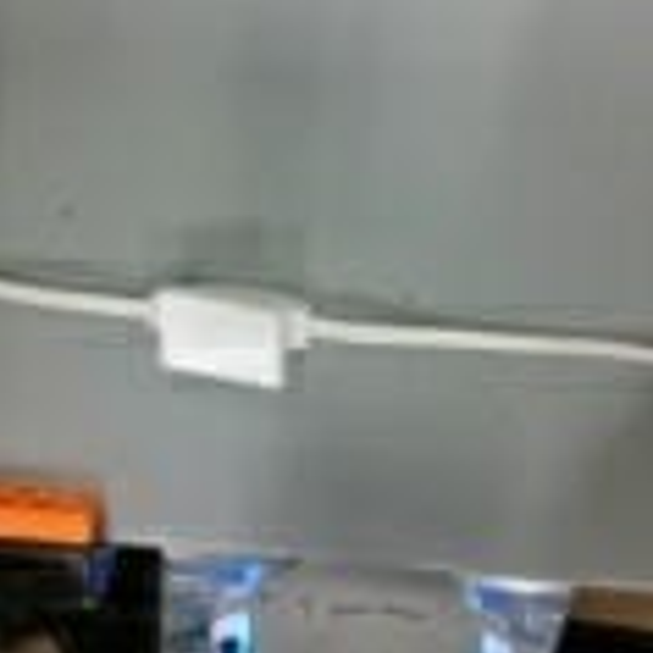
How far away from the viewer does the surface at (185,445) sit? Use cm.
34.0 centimetres
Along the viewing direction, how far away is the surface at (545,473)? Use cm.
34.0 centimetres
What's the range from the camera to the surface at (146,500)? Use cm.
35.3 centimetres
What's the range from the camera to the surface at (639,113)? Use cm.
27.4 centimetres
